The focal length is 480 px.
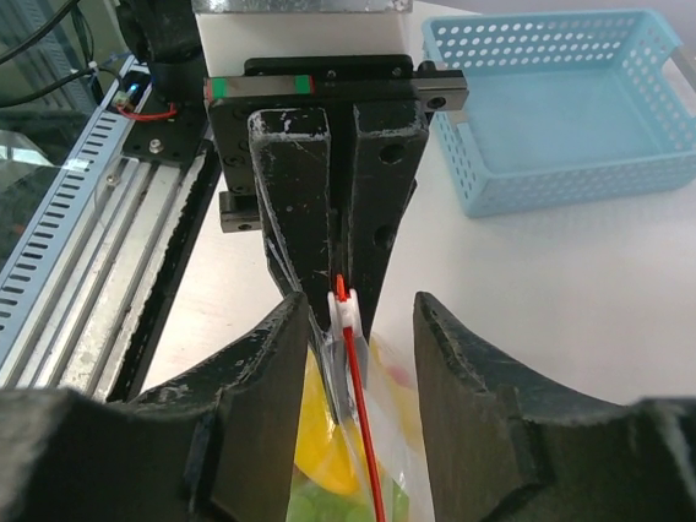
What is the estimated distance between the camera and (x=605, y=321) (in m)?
0.440

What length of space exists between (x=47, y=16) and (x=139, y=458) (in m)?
1.080

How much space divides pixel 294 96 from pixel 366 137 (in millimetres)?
24

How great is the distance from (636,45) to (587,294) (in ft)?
1.084

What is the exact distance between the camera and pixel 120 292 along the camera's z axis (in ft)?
1.391

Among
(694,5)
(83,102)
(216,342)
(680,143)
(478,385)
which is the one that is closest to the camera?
(478,385)

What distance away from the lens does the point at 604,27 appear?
21.24 inches

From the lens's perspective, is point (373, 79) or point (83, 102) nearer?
point (373, 79)

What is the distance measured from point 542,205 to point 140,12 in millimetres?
410

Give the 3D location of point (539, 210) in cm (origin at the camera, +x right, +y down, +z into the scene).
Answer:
(20.1, -5.3, 49.2)

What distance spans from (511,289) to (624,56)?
1.174ft

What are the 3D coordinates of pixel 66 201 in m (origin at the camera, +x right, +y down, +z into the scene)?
(-0.266, -0.056, 0.458)

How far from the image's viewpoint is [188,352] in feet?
1.331

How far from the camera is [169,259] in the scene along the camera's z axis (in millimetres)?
442

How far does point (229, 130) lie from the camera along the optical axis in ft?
0.467

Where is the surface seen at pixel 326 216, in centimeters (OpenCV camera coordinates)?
(-0.7, -1.4, 15.1)

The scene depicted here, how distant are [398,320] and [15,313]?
324 mm

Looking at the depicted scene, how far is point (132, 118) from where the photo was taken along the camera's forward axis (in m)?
0.498

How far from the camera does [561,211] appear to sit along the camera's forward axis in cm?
49.3

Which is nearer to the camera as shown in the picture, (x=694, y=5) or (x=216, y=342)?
(x=216, y=342)

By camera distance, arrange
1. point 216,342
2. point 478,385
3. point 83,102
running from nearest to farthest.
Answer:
point 478,385 → point 216,342 → point 83,102

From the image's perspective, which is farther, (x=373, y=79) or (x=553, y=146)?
(x=553, y=146)

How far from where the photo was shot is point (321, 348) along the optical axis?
175 millimetres
